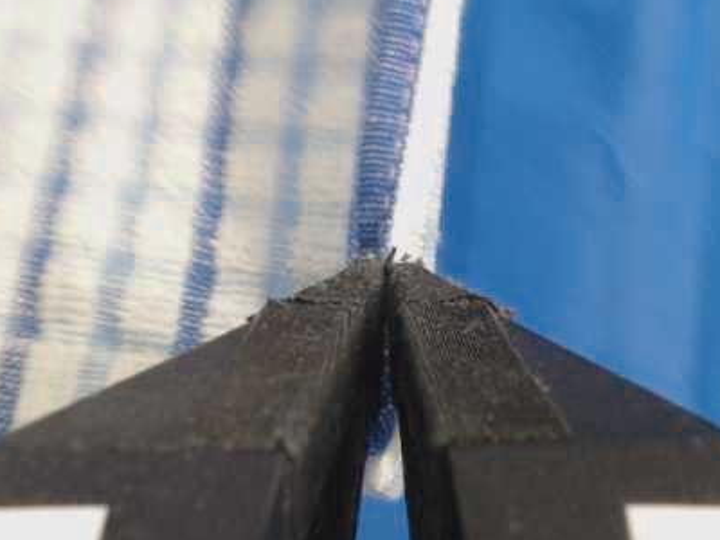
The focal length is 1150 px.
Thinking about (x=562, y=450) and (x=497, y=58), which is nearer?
(x=562, y=450)

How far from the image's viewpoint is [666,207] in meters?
0.235

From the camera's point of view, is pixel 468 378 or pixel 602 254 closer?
pixel 468 378

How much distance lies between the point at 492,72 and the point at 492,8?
0.048ft

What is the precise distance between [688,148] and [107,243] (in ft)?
0.395

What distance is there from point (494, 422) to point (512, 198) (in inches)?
5.36

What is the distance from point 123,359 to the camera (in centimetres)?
20.7

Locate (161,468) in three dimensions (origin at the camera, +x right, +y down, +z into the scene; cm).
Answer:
(-1.5, 1.5, 8.5)

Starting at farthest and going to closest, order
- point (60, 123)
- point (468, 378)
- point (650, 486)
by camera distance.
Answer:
point (60, 123)
point (468, 378)
point (650, 486)

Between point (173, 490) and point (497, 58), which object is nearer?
point (173, 490)

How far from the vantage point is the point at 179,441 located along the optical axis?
0.092m

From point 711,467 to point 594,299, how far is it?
0.150m

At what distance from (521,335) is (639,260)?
0.113 meters

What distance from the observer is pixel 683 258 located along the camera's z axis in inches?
9.16

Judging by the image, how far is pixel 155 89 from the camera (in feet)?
0.728

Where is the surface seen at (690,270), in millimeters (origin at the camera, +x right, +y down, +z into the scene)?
(67, 0, 232)

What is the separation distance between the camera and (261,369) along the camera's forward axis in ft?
0.362

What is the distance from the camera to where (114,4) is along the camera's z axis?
225 mm

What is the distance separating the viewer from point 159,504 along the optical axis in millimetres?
78

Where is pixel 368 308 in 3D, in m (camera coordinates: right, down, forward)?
(0.001, 0.005, 0.136)

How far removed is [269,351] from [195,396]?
14 mm

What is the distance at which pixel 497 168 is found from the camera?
0.758 feet

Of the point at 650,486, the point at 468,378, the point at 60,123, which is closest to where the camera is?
the point at 650,486
